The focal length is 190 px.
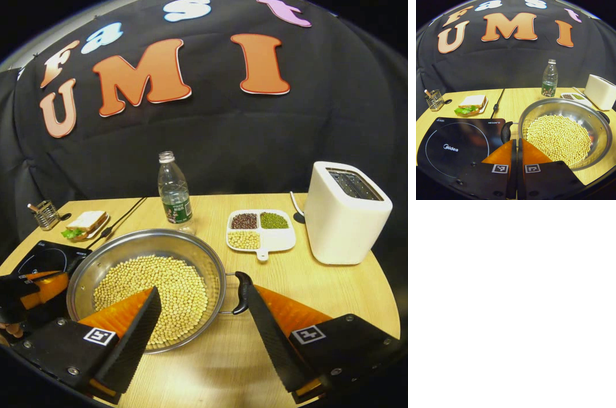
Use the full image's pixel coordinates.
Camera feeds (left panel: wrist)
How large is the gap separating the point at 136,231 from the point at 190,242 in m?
0.115

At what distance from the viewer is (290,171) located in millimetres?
588

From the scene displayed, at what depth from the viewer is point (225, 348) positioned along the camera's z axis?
17.9cm

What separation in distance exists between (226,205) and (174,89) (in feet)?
1.449

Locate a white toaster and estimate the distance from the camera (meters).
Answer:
(346,212), 0.218 meters

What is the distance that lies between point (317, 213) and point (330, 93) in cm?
47.2

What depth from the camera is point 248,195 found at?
0.590 meters

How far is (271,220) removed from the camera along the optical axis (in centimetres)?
42.5

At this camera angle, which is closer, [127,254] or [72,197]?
[127,254]

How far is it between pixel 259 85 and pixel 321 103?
0.683 ft

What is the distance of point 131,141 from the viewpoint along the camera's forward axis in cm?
59.9

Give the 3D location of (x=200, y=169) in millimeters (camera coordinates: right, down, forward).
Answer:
(-12, -135, 640)

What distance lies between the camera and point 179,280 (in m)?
0.292

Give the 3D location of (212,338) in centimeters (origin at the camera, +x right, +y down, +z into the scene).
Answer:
(1.1, 21.5, 19.9)

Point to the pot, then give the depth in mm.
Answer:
(145, 242), 345 mm

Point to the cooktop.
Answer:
(43, 258)

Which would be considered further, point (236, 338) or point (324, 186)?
point (324, 186)

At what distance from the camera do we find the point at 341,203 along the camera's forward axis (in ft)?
0.723

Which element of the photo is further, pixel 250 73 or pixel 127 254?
pixel 250 73

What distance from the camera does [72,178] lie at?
737mm
